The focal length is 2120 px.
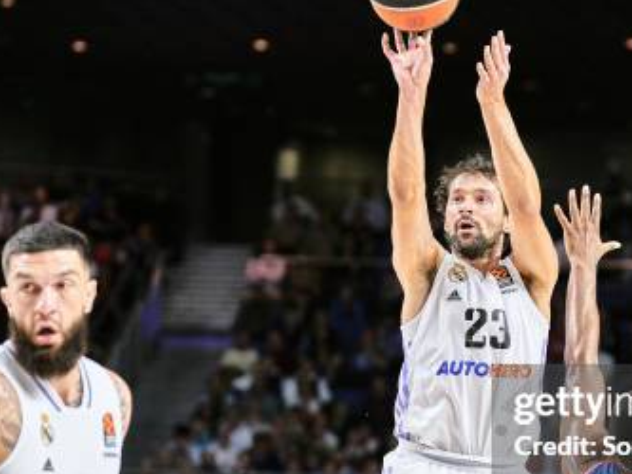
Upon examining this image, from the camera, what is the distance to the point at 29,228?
7314 millimetres

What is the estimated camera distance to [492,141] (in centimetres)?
981

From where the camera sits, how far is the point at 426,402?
9.98 meters

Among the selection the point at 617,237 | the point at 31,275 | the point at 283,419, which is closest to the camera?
the point at 31,275

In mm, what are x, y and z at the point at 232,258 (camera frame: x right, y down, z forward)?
(-1393, 365, 35413)

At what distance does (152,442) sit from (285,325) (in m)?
2.33

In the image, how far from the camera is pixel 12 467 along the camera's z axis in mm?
7083

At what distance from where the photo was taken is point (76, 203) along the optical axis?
3020 centimetres

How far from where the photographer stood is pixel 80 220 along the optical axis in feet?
96.8

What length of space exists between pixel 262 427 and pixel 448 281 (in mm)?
14741

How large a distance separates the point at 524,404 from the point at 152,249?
21.5 m

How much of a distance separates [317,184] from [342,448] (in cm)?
942

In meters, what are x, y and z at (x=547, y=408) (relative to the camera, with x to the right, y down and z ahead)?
(1.10, 0.81, 10.00)

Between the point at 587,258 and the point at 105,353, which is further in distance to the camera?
the point at 105,353

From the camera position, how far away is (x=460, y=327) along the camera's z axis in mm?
9991

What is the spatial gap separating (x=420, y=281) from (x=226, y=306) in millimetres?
23007

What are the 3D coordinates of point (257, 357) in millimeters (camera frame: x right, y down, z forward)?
(-746, 1529, 26869)

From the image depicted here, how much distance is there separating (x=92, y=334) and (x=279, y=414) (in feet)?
12.9

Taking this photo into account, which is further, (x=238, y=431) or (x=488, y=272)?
(x=238, y=431)

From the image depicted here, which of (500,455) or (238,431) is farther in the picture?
(238,431)

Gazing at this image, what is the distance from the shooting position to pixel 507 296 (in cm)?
1008

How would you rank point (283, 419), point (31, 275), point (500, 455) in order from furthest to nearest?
1. point (283, 419)
2. point (500, 455)
3. point (31, 275)

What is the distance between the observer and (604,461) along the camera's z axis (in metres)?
8.72
